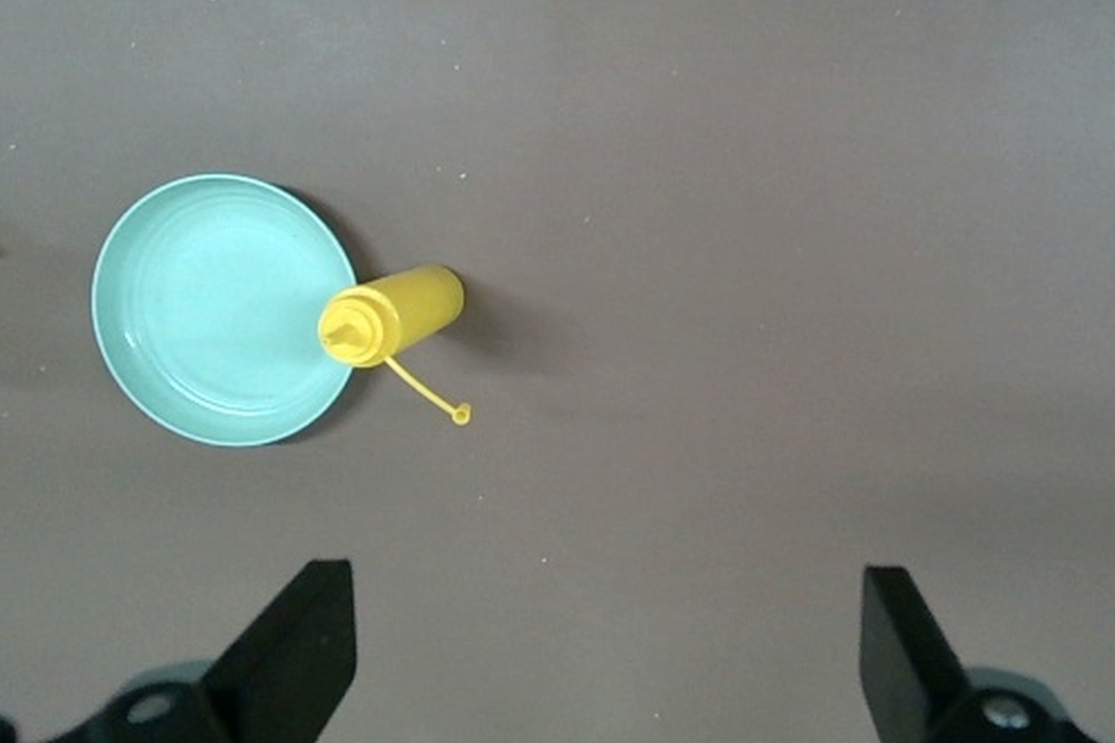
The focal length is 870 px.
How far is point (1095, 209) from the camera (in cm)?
60.7
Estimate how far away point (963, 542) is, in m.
0.638
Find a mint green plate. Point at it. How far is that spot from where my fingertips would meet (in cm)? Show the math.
Where the fingertips would meet: pixel (615, 585), depth ≈ 16.4 cm
Mint green plate: pixel (216, 271), depth ≈ 63.5 cm
Ahead = object depth - fingertip depth = 63.5 - 16.4 = 47.1 cm
Right of the fingertips ≈ -32.6 cm
Down from the fingertips ≈ -5.8 cm
Distance = sqrt(ahead^2 + right^2 + down^2) = sqrt(47.1^2 + (-32.6)^2 + (-5.8)^2) = 57.6 cm
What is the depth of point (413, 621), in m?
0.668
